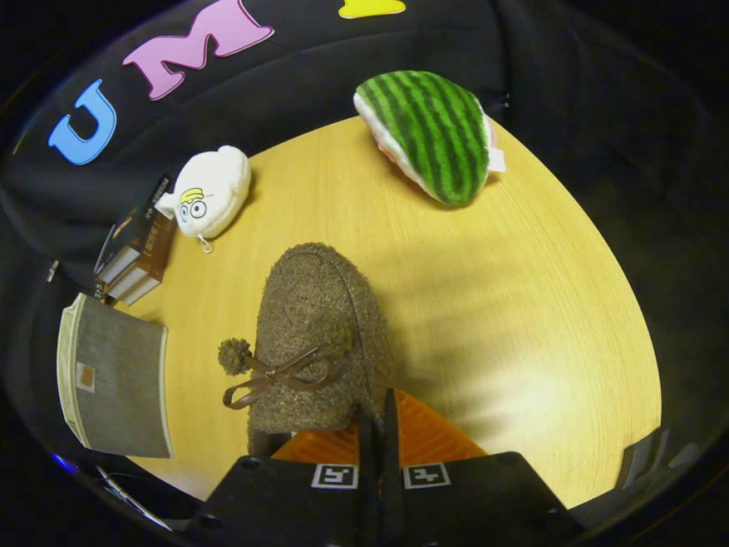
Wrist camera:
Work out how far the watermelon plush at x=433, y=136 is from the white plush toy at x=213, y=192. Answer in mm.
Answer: Approximately 351 millimeters
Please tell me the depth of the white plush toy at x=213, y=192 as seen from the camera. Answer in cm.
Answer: Approximately 38.8 centimeters
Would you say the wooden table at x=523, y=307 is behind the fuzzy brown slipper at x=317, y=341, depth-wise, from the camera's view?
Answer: Yes
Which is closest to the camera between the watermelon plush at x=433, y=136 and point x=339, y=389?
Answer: Point x=339, y=389
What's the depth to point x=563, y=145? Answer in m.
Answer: Approximately 0.559 meters
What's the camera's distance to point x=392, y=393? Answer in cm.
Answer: Approximately 12.5 centimeters
